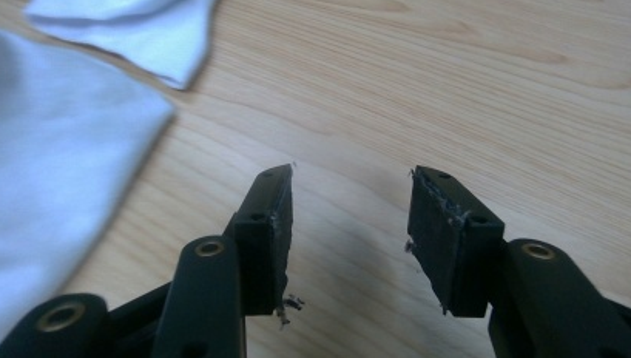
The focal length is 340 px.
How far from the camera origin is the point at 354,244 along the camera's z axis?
12.3 cm

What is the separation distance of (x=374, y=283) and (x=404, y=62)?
0.108 meters

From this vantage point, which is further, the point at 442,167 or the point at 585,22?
the point at 585,22

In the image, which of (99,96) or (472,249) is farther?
(99,96)

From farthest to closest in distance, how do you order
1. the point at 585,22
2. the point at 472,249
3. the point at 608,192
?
the point at 585,22 → the point at 608,192 → the point at 472,249

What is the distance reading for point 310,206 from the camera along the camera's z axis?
0.428ft

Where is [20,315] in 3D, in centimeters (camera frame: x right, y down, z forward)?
(-9.6, 4.5, 11.0)

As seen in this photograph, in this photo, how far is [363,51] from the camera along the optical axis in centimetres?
16.8

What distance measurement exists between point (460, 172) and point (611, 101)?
8.7 cm

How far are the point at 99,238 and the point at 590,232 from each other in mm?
184

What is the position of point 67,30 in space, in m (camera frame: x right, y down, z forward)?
(-0.121, -0.073, 0.164)

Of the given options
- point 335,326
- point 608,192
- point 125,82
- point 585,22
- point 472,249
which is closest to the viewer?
point 472,249

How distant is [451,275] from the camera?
0.074 m

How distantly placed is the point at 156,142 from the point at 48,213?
0.151ft

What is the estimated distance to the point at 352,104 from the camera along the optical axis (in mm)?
153

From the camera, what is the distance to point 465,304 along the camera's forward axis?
0.075 metres

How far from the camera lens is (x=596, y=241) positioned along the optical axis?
0.124 metres

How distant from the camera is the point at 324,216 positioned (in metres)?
0.128

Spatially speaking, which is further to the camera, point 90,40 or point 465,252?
point 90,40

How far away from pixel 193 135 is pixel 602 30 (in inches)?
8.51

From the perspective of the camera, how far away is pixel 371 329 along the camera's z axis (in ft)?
0.363

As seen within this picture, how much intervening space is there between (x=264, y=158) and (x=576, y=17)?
18.6 centimetres

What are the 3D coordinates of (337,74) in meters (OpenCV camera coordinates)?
(0.010, -0.050, 0.161)
